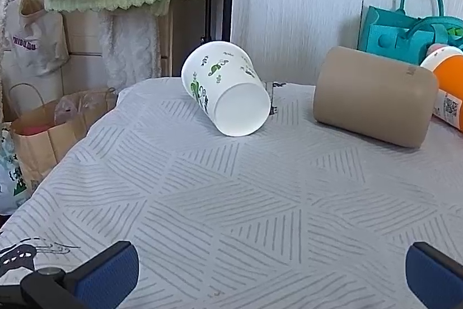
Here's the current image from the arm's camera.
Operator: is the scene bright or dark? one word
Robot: bright
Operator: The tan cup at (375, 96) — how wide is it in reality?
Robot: Roughly 7 cm.
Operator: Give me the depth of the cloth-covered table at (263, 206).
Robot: Roughly 28 cm.
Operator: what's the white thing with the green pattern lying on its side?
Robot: a paper cup
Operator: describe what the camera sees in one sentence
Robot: A gripper's two dark blue fingertips reach over a surface covered in pale line-patterned cloth, with a white patterned cup and a tan cylinder lying on their sides, an orange and white object at the right edge, and bags in the background.
